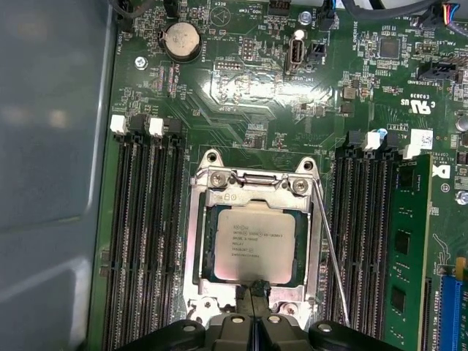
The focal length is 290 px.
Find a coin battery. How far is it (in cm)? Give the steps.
Position in the image: (180, 39)
Edges: (171, 25), (193, 59)
Span in the image = sqrt((193 - 171)**2 + (59 - 25)**2) = 40 px
Real span ~ 2.3 cm
Depth = focal length * real span / span in the image = 290 * 2.3 / 40 = 16.7 cm
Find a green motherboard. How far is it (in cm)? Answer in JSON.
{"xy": [241, 80], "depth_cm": 17.2}
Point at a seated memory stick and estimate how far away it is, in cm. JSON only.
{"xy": [409, 242], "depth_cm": 14.7}
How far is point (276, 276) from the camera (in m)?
0.16
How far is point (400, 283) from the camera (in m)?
0.15
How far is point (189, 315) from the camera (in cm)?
16.0
